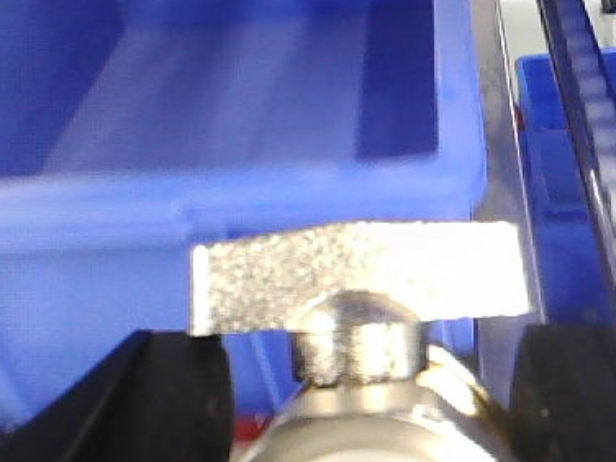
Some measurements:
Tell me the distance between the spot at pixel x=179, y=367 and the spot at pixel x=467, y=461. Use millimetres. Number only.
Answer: 40
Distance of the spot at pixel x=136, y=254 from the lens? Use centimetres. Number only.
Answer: 33.9
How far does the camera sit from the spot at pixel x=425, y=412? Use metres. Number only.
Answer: 0.109
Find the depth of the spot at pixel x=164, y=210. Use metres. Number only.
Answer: 0.316
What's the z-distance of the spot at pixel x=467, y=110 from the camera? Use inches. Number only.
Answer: 12.4
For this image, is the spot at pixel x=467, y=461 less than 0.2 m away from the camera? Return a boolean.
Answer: True
